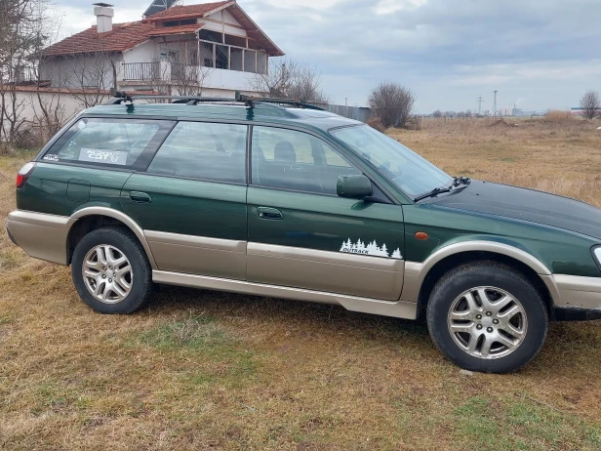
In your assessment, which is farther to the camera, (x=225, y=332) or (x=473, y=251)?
(x=225, y=332)

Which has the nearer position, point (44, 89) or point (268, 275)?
point (268, 275)

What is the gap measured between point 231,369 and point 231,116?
1.86 meters

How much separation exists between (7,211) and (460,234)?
7230mm

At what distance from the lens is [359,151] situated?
3.90 metres

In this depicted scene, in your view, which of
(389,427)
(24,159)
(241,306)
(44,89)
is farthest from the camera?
(44,89)

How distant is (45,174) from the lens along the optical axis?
4545mm

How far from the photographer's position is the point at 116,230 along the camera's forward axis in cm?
435

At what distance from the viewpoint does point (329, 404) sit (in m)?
3.17

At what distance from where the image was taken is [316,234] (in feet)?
12.2

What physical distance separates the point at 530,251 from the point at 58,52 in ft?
90.2

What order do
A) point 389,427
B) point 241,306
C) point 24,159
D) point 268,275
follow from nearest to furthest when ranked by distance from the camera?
point 389,427
point 268,275
point 241,306
point 24,159

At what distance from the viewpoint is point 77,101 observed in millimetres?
21344

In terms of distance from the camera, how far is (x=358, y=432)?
2.90 m

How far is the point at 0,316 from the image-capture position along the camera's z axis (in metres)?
4.46

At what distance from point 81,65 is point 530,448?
25.9m

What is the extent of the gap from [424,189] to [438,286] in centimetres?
78

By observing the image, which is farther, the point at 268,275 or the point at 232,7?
the point at 232,7

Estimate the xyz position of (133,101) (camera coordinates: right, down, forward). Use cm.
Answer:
(-153, -114, 509)

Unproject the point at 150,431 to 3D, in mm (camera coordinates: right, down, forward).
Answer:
(-771, 1066, 2919)

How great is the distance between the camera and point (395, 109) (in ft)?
145

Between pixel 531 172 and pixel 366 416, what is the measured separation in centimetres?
1326

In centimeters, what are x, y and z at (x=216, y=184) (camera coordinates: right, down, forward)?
(-61, -30, 405)
